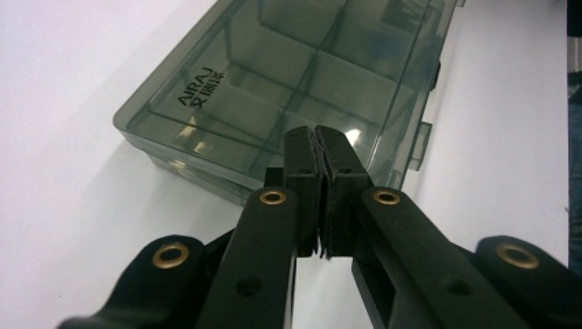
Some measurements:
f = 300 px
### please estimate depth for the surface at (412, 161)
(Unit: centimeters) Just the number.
20.6

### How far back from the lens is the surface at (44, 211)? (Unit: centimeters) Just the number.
16.5

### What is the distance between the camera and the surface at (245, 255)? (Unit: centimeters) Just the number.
5.9

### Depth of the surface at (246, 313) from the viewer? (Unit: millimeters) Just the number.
47

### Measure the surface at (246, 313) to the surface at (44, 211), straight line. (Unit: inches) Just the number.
6.9

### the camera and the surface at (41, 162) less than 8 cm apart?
nope

